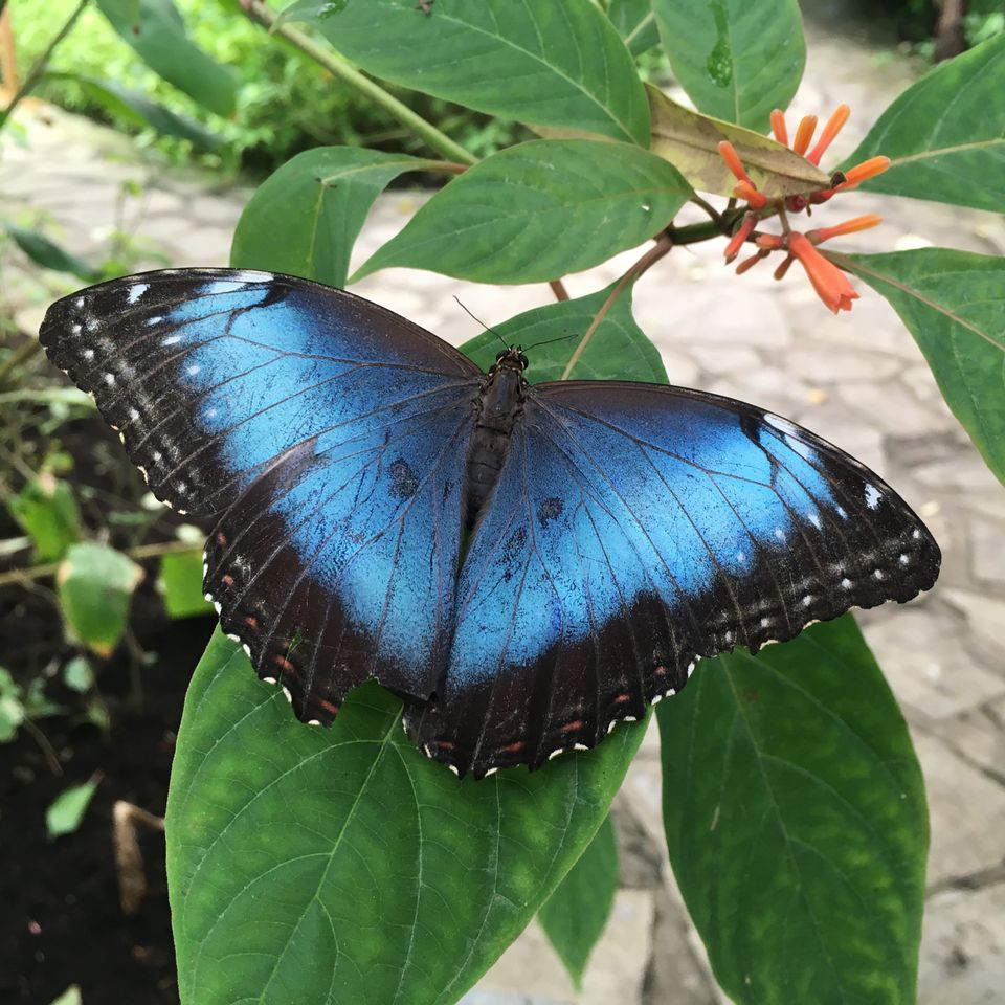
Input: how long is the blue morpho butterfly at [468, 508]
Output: Looks like 12.9cm.
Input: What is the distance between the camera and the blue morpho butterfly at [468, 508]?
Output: The depth is 23.3cm.
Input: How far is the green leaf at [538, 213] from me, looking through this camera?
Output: 20.3cm, roughly.
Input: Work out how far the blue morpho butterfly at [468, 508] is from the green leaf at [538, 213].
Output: About 5.0cm apart.
